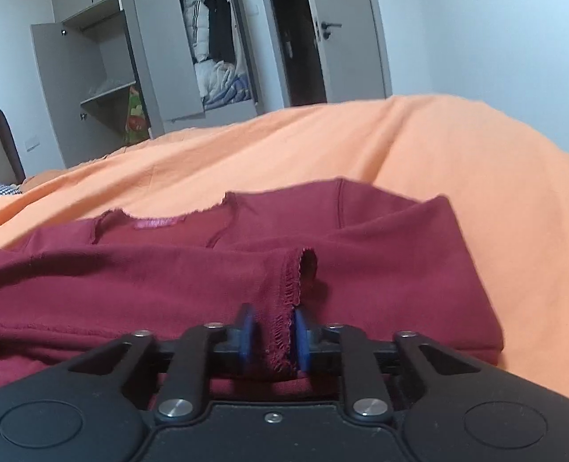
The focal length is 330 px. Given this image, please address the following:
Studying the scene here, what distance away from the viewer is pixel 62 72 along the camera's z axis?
89.16 inches

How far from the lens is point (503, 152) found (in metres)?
0.33

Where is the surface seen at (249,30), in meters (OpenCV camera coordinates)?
(-0.265, -1.573, 2.261)

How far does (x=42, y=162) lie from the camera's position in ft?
6.89

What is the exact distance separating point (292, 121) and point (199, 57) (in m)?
2.29

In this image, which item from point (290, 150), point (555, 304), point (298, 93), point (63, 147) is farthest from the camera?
point (298, 93)

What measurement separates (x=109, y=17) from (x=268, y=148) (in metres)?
3.28

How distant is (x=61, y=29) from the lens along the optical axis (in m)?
2.15

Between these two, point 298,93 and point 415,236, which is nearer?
point 415,236

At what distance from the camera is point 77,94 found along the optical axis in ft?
8.14

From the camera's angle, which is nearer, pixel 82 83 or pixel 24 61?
pixel 24 61

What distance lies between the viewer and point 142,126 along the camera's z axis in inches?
105.13

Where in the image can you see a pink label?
[155, 223]

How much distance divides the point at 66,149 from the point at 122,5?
1.31m

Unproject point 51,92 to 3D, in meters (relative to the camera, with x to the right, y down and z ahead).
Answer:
(-1.978, -1.193, 2.154)

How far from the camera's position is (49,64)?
209.1 centimetres

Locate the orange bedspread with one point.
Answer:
[514,202]

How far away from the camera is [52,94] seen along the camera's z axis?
217.0 centimetres

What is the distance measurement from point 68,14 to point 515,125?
3.39 metres
